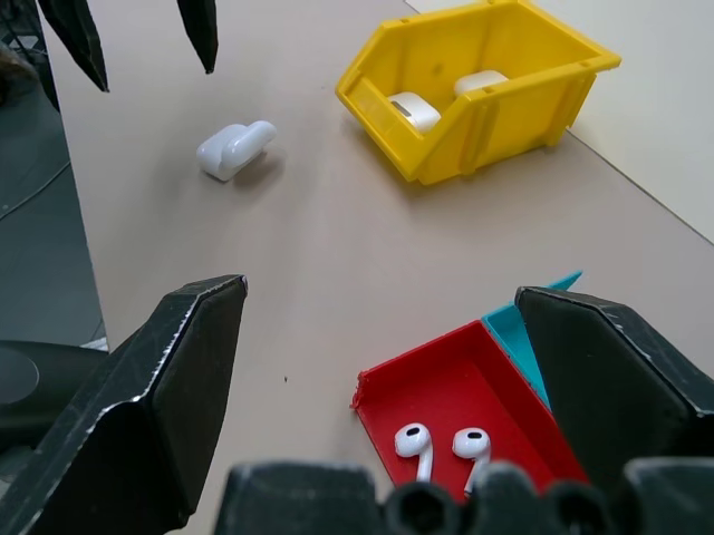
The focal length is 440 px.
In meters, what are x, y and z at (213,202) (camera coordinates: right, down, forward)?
(-0.097, -0.045, 0.311)

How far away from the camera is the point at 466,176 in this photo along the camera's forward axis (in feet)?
1.095

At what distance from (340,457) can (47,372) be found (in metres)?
0.290

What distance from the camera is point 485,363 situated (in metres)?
0.224

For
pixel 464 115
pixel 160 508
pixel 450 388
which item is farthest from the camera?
pixel 464 115

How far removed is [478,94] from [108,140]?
285mm

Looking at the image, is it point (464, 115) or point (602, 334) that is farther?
point (464, 115)

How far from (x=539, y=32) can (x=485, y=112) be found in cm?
12.7

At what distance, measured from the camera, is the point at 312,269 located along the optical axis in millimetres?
276

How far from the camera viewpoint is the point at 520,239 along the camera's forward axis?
295mm

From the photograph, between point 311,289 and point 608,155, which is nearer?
point 311,289

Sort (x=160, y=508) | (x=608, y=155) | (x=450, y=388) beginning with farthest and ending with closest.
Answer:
1. (x=608, y=155)
2. (x=450, y=388)
3. (x=160, y=508)

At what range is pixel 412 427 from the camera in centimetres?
20.6

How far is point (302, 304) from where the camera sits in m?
0.259

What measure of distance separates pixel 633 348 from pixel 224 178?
0.295 meters

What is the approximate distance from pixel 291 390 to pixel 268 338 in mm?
34

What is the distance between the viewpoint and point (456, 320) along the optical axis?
25.5 cm

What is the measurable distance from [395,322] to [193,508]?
0.193 m

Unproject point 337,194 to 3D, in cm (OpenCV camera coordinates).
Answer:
(-1.0, -5.2, 31.9)

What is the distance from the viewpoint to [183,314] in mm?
70

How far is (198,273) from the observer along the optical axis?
0.272m

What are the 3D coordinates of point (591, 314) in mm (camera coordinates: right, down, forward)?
(40, 8, 74)

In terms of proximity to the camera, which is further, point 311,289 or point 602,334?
point 311,289
